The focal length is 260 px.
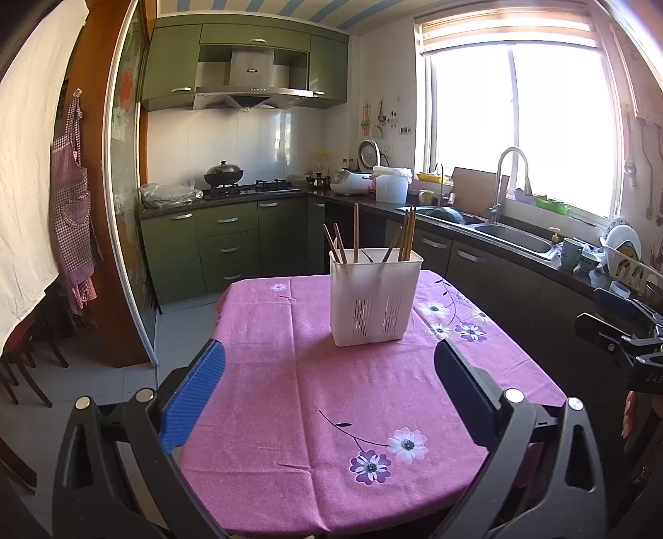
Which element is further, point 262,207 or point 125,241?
point 262,207

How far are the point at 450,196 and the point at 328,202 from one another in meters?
0.800

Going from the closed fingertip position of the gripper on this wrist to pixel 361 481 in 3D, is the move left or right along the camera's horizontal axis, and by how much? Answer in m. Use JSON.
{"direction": "right", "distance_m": 0.036}

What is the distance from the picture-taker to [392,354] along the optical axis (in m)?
0.413

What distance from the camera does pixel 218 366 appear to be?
0.335ft

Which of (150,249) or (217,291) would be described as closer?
(150,249)

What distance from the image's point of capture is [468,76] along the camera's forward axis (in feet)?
3.778

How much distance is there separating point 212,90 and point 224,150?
2.177ft

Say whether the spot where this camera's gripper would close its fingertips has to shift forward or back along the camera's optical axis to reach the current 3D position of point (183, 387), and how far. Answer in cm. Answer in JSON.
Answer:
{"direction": "back", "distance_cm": 5.7}

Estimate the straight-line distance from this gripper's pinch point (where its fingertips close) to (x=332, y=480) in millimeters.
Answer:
210

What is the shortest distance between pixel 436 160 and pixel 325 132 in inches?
48.59

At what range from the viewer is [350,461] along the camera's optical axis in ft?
0.770

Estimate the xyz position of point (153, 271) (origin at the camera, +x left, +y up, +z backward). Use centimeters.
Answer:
(126.0, -0.1, -152.1)

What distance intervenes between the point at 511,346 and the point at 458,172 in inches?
51.93

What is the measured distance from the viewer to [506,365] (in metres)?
0.359

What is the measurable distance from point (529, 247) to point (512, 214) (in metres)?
0.274

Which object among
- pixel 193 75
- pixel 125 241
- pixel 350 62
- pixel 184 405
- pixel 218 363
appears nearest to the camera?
pixel 184 405

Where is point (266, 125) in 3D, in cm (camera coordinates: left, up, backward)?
(58.5, 136.9, -205.3)

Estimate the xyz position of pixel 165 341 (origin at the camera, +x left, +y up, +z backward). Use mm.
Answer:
(1077, -460, -1388)

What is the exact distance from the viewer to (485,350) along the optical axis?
0.403 meters

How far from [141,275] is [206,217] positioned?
608 millimetres

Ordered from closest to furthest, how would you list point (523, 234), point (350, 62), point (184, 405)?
point (184, 405) < point (523, 234) < point (350, 62)

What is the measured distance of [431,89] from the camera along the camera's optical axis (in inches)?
56.43

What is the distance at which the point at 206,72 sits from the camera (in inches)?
60.01

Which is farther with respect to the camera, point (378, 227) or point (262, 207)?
point (262, 207)

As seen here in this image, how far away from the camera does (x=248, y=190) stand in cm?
191.4

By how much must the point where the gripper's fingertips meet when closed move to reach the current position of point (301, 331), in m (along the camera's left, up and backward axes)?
(0.053, -0.077, -0.338)
